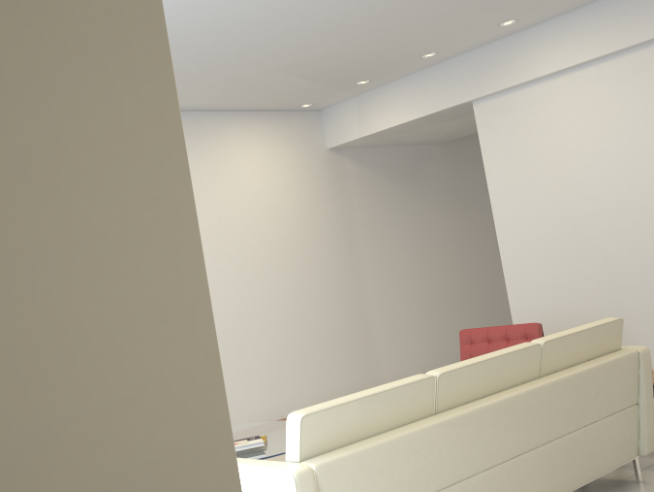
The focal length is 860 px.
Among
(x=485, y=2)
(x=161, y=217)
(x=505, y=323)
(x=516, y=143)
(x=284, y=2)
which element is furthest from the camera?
(x=505, y=323)

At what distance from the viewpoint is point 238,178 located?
8483mm

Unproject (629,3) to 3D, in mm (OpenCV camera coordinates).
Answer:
(2328, -1870, 6692)

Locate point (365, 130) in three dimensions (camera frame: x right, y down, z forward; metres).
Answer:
(0.40, -1.20, 8.90)

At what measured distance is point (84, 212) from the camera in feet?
3.29

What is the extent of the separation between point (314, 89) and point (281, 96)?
33 cm

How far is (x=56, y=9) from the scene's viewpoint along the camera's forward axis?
1.01 meters

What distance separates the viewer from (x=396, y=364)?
958 centimetres

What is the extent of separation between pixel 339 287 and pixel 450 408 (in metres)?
5.40

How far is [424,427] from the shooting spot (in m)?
3.54

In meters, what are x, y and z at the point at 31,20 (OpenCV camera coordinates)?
(-0.35, -0.26, 0.99)

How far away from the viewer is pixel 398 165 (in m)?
10.1

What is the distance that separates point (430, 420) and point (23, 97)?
2.90 metres

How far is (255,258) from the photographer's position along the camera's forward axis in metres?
8.49

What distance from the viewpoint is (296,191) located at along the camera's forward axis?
8968 millimetres

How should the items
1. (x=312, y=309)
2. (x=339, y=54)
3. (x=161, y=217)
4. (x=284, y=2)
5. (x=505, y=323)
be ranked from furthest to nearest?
(x=505, y=323) > (x=312, y=309) > (x=339, y=54) > (x=284, y=2) > (x=161, y=217)

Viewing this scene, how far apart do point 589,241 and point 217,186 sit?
345 centimetres

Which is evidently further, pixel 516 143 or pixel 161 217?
pixel 516 143

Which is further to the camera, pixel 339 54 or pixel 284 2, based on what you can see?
pixel 339 54

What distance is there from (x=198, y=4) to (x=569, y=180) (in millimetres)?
3641

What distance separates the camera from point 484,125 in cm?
790

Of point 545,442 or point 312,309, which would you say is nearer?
point 545,442

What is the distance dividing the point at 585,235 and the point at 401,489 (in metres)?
4.38
